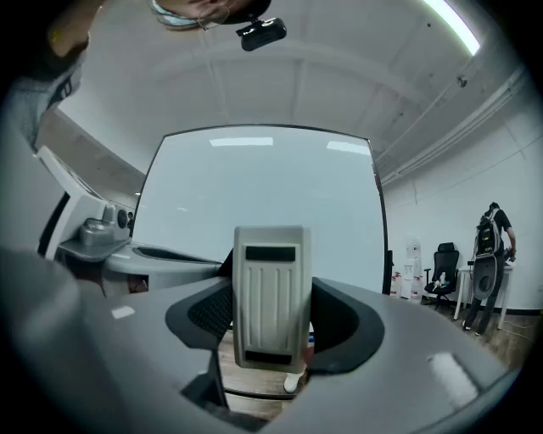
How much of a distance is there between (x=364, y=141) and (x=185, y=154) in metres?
1.01

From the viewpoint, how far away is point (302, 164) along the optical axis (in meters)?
0.54

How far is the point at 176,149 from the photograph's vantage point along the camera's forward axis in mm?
612

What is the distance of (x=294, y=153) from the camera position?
0.55 metres

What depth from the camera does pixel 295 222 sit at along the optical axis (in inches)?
19.72

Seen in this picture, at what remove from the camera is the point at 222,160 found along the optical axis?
561 millimetres

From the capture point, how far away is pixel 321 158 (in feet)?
1.78

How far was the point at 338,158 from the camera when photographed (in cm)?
54.1

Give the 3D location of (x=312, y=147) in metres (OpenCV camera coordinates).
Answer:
(0.195, -0.324, 0.556)

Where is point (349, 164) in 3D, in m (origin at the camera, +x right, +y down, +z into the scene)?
(0.373, -0.247, 0.533)

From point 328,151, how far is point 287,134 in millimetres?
222

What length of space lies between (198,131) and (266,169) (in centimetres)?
52.6

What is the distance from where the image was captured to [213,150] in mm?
585

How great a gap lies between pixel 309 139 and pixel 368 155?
332mm

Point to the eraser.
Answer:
[270,271]
